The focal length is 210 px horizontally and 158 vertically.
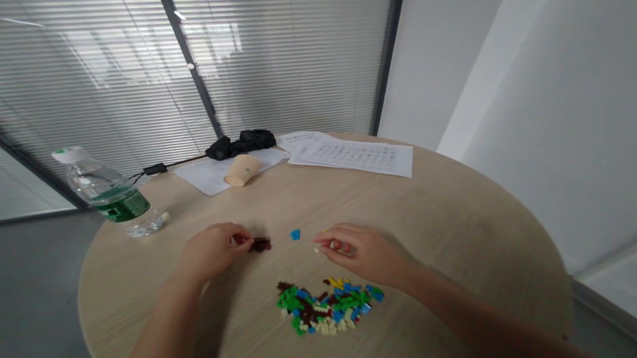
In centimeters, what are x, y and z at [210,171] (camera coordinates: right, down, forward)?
(-30.2, -2.8, 56.8)

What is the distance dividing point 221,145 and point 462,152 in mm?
1116

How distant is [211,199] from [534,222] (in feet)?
2.024

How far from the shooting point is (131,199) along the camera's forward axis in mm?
320

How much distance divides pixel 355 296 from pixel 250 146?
21.79 inches

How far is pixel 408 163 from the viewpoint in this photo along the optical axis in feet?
1.976

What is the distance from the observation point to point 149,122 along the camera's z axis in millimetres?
2673

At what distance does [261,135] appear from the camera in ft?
2.158

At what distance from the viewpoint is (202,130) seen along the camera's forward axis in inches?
118.75

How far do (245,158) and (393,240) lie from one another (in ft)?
1.302

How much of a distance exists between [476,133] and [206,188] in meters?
1.196

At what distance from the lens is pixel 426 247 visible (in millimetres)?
371

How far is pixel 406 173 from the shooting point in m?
0.557

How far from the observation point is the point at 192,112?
10.373 ft

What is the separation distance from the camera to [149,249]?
1.150 feet

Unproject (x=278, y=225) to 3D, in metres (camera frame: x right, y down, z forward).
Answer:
(-0.077, 0.115, 0.403)

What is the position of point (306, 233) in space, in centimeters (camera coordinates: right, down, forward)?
(-2.3, 12.8, 39.1)

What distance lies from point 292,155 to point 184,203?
33.7 cm
